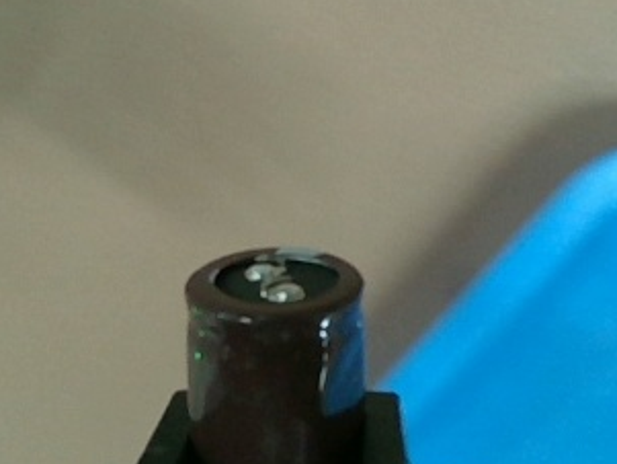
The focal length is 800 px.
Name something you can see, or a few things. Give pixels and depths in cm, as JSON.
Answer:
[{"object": "electrolytic capacitor", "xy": [269, 452], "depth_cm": 13.2}]

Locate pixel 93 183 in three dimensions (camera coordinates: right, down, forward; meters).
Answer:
(-0.075, -0.017, 0.281)

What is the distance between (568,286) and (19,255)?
0.641 feet

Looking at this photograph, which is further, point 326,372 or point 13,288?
point 13,288

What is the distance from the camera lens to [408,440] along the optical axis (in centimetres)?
29.5

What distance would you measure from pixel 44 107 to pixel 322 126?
0.10m

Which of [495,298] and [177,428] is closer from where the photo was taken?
[177,428]

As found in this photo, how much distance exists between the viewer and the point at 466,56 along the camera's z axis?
24.7cm

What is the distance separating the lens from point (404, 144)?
0.853 feet

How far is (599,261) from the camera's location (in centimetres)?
26.2

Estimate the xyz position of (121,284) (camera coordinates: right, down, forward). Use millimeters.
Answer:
(-68, 19, 293)

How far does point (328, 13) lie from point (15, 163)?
124 millimetres

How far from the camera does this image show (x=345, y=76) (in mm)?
255

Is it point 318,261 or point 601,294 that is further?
point 601,294

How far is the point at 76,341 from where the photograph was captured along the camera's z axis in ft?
1.00

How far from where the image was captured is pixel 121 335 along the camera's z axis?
300mm

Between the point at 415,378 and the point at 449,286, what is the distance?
38 millimetres

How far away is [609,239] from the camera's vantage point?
0.849ft
